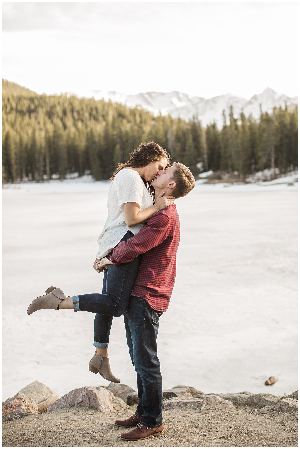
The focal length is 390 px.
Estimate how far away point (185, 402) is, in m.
3.406
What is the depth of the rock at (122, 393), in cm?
396.3
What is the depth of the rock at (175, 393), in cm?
378.7
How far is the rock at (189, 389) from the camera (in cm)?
385.9
